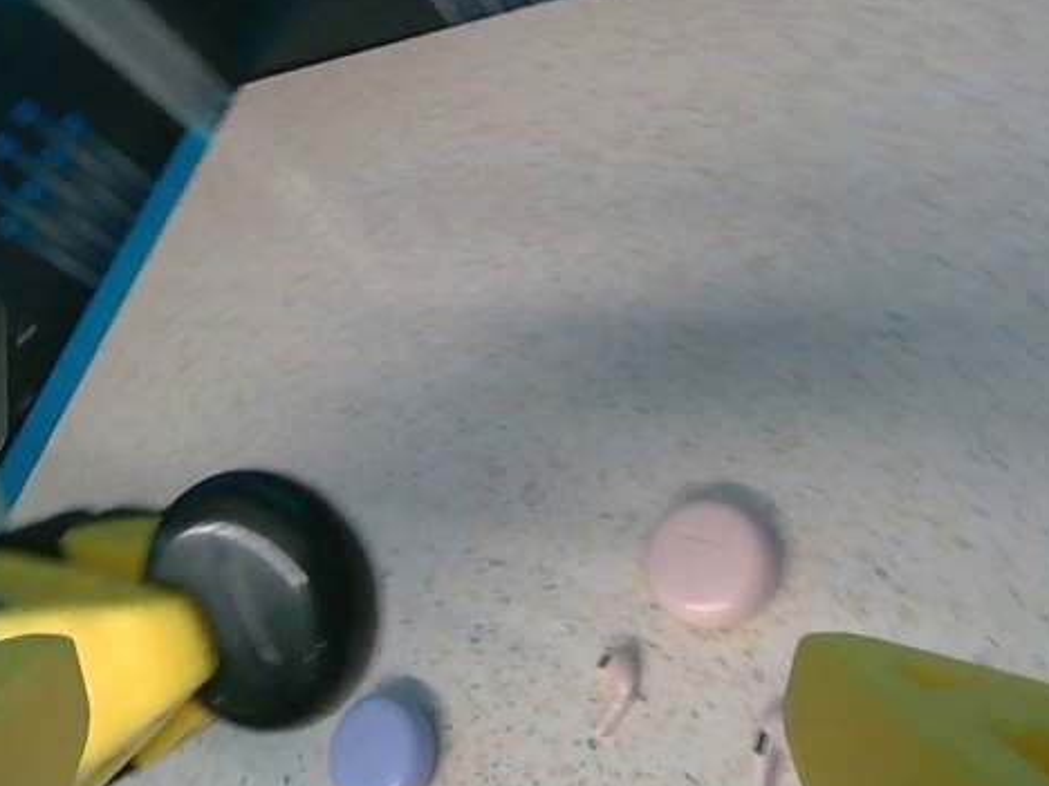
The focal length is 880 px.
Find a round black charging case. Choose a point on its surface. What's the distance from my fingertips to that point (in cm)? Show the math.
Where the fingertips would meet: at (433, 677), depth ≈ 9.3 cm
Round black charging case: at (249, 543), depth ≈ 15.5 cm
Ahead = object depth − fingertip depth = 15.5 − 9.3 = 6.2 cm
Right of the fingertips ≈ -3.1 cm
Down from the fingertips ≈ -0.1 cm
Total distance = √(ahead² + right² + down²) = √(6.2² + (-3.1)² + (-0.1)²) = 6.9 cm
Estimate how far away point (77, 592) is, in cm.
16.5
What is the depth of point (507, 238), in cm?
50.9
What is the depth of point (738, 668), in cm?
31.8
